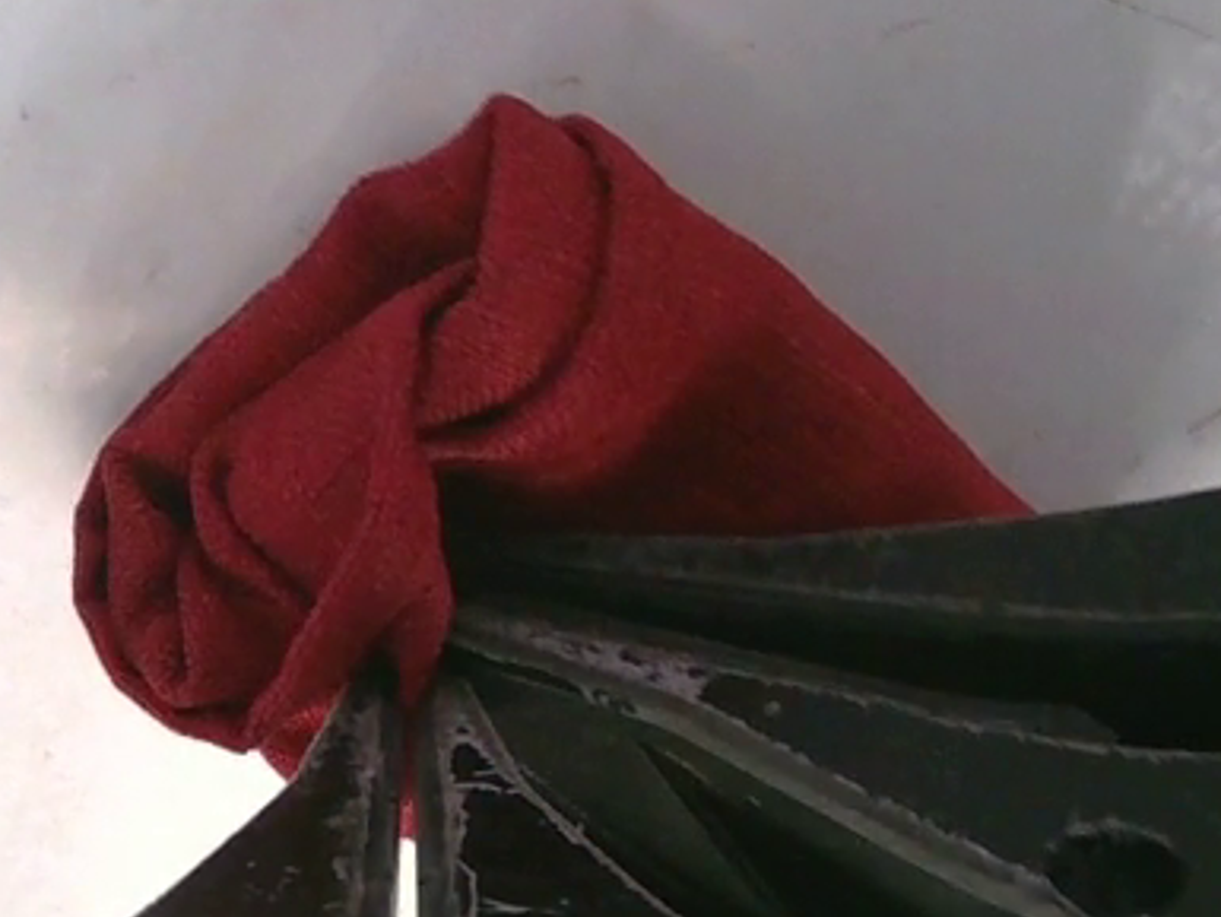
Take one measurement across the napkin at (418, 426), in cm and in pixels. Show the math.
True span: about 8.3 cm
Edges: (72, 550), (808, 288)
Span in the image = sqrt((808 - 72)^2 + (550 - 288)^2) = 781 px
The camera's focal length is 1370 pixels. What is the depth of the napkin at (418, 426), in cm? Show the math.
Depth = focal length * true span / span in the image = 1370 * 8.3 / 781 = 14.6 cm
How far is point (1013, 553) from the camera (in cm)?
12.4
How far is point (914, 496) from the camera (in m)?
0.150
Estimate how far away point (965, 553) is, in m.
0.126
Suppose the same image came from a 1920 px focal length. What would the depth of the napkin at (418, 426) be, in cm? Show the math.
Depth = focal length * true span / span in the image = 1920 * 8.3 / 781 = 20.4 cm
